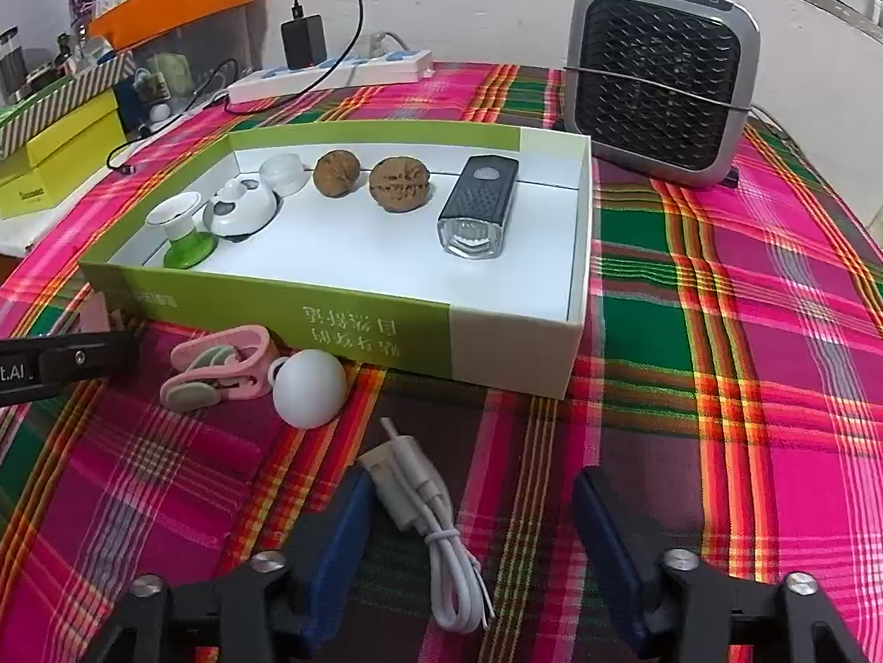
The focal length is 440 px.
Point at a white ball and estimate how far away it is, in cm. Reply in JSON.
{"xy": [309, 386], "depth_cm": 12.3}
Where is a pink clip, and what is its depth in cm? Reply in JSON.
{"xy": [217, 373], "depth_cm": 13.2}
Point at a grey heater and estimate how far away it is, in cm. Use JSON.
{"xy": [662, 82], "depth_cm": 19.3}
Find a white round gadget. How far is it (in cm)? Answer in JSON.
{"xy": [238, 210], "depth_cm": 19.8}
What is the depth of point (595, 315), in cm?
16.8
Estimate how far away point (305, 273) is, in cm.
18.5
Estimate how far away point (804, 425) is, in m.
0.132
